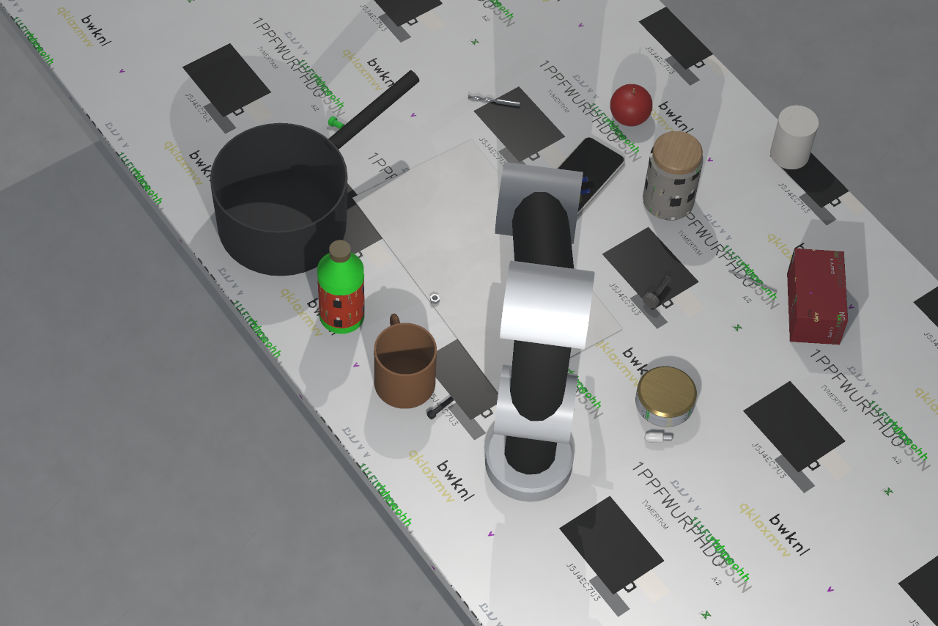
The mug at (404, 364) has a depth from the camera of 2.96 m.
The distance from the camera to pixel (546, 160) is 3.18 m.
From where the picture was taken, the bottle at (341, 289) is about 2.89 m away.
Measured from the camera, the can at (665, 396) is 2.91 m away.
The segment joining the can at (665, 396) and the mug at (404, 364) has a length of 0.38 m.
The distance between the camera and the jar at (673, 175) comes out to 3.03 m.
